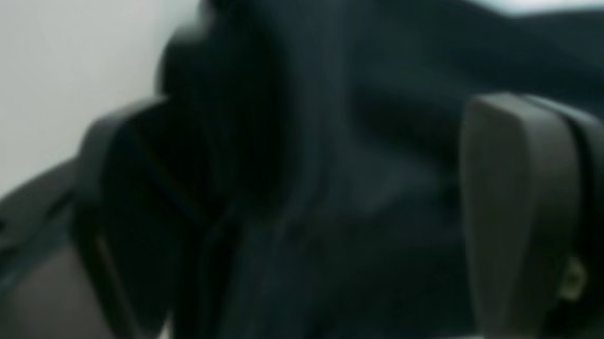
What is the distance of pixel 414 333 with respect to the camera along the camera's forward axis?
227 millimetres

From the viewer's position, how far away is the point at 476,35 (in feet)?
0.718

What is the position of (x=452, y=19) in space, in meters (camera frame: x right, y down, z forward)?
(0.058, -0.058, 0.219)

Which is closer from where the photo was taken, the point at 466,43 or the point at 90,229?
the point at 90,229

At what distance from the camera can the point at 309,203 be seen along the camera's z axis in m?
0.204

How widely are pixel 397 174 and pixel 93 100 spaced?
10.8 centimetres

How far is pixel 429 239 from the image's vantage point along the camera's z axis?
0.709 ft

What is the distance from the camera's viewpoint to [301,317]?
0.709 ft

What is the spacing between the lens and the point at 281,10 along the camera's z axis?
0.656 feet

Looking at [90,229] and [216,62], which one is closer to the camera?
[90,229]

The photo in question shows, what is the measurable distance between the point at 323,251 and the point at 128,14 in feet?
0.358

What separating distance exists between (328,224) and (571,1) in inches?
5.97

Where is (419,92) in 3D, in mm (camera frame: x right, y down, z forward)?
(41, -27, 199)

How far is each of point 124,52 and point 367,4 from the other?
89mm

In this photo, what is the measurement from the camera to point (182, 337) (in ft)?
0.687

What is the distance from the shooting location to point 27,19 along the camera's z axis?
198mm

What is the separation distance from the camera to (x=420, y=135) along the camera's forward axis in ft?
0.653

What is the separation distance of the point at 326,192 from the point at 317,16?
0.063 m

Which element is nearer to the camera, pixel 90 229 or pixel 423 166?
pixel 90 229

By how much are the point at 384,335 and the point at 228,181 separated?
3.48 inches

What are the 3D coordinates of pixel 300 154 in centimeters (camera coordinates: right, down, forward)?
(0.0, -0.5, 19.4)
